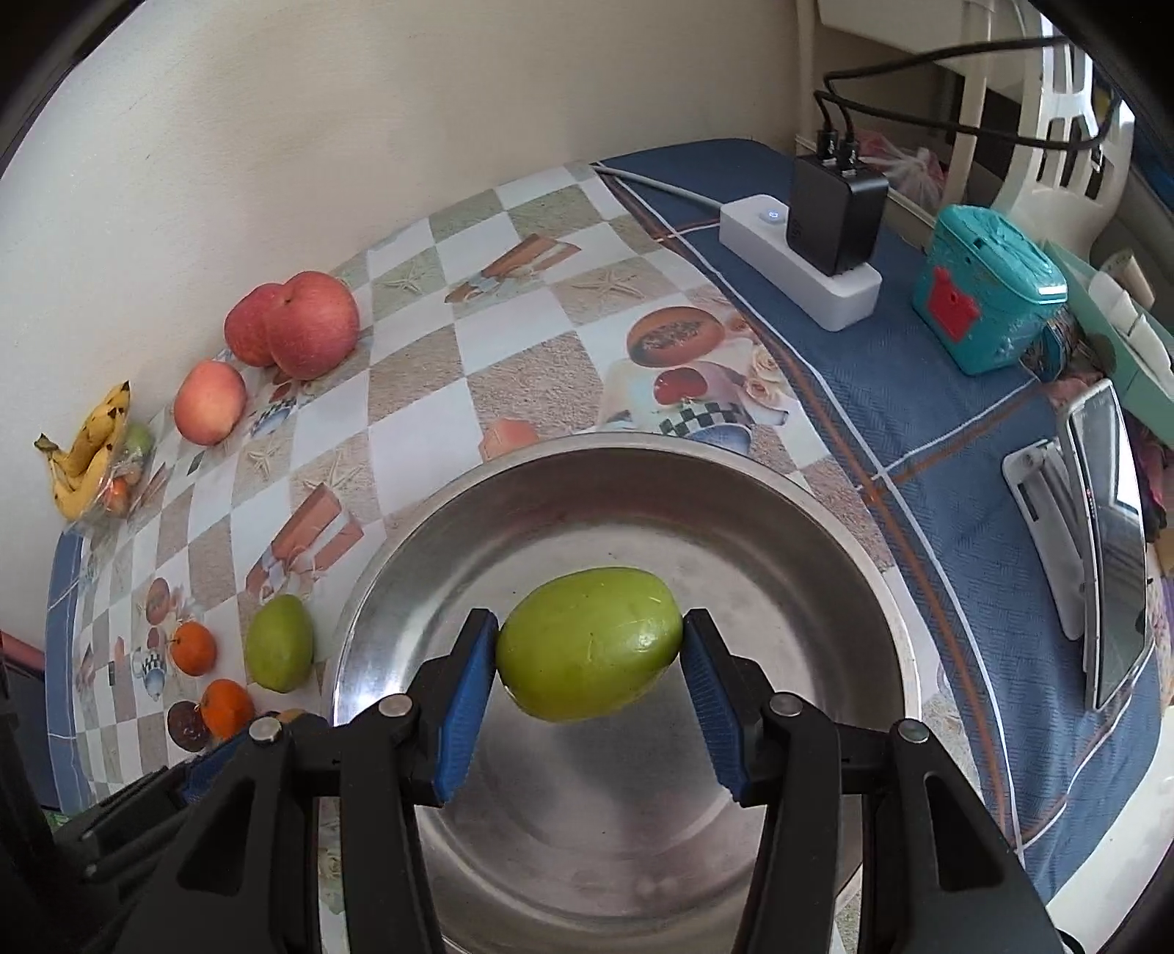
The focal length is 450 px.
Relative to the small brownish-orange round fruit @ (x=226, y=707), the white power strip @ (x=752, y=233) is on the right in the image.
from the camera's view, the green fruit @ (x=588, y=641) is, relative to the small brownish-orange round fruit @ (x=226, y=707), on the right.
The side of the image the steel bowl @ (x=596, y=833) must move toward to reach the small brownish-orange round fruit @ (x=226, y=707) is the left.
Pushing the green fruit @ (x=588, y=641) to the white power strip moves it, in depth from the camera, farther
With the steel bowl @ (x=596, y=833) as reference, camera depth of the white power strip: farther.
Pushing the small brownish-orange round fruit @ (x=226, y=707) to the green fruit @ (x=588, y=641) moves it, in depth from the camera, closer
